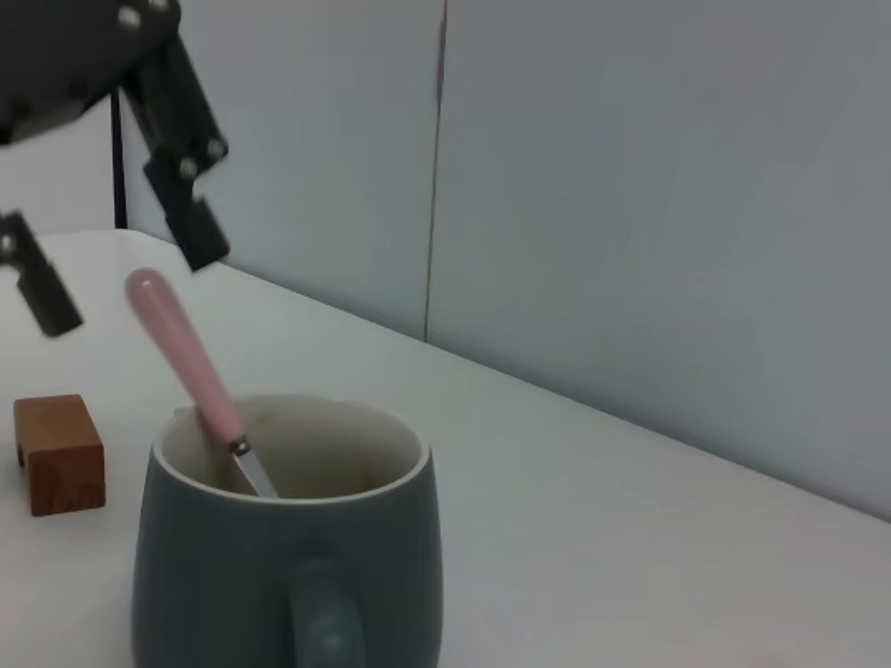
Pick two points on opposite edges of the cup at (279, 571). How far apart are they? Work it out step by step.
Actual span ≈ 8.5 cm
Edge pixels: (136, 571), (441, 571)
Span in pixels = 441 - 136 = 305 px
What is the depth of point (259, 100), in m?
0.756
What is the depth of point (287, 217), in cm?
76.1
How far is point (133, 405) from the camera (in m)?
0.535
